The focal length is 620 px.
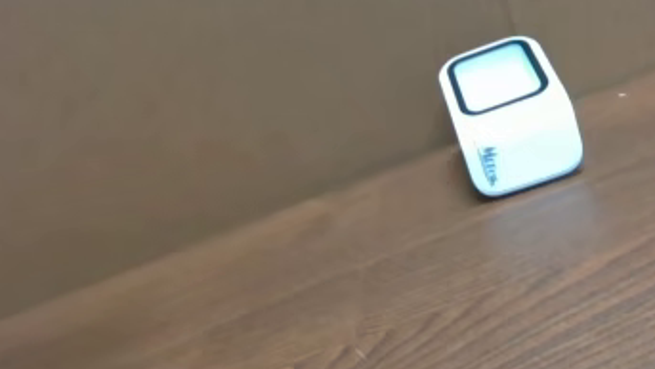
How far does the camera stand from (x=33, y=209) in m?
0.665

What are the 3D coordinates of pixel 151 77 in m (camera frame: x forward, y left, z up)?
(0.605, 0.161, 0.098)

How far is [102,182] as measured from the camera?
651mm

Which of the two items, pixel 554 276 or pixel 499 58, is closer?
pixel 554 276

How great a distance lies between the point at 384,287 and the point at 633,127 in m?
0.257

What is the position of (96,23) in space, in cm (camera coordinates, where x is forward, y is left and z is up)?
(58.5, 20.3, 14.1)

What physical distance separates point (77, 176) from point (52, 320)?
0.143 meters

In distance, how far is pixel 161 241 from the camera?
0.680 m

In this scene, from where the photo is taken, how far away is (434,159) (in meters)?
0.603

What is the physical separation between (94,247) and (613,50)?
56.9cm

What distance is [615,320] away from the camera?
322mm

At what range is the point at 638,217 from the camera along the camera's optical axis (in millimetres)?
395

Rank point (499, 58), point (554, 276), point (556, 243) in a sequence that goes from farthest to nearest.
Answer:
point (499, 58) > point (556, 243) > point (554, 276)

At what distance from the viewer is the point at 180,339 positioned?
0.495m

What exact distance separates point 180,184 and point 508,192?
338 millimetres

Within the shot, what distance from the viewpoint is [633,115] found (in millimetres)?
523

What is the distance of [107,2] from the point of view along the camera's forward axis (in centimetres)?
57.8

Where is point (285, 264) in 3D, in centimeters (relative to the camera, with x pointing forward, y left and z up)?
(53.7, 3.5, -7.0)

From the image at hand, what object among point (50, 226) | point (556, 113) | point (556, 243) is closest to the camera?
point (556, 243)

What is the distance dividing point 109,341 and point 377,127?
31.3cm

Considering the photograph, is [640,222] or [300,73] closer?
[640,222]

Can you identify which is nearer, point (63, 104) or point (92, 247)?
point (63, 104)

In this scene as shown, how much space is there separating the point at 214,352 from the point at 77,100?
29.7cm
